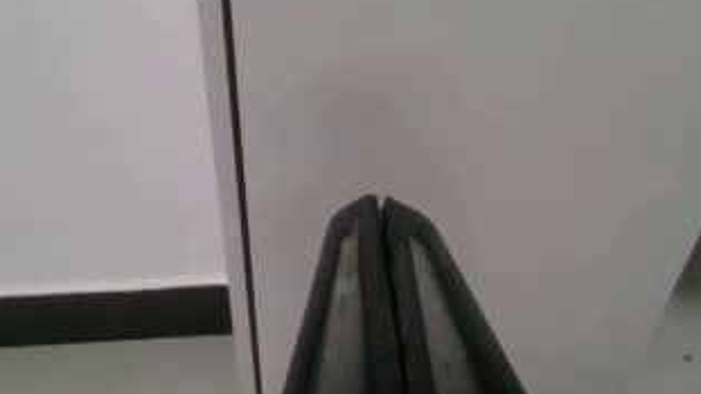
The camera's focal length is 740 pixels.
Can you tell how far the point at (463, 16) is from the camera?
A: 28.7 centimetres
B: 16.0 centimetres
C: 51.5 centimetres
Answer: A
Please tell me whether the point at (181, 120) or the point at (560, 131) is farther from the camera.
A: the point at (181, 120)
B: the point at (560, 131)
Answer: A
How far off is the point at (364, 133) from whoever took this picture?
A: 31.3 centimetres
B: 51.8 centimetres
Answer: A
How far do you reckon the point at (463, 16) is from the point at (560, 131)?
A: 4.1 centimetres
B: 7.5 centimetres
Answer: B
